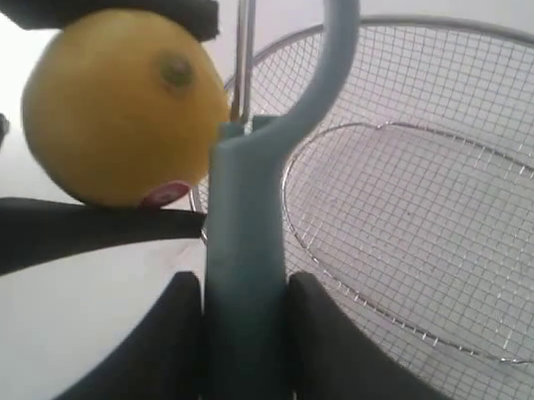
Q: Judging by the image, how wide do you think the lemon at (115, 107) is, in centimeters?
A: approximately 5.6 cm
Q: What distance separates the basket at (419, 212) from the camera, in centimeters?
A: approximately 33.0 cm
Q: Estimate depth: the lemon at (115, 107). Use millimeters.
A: approximately 122 mm
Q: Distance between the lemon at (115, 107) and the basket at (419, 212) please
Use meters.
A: approximately 0.260 m
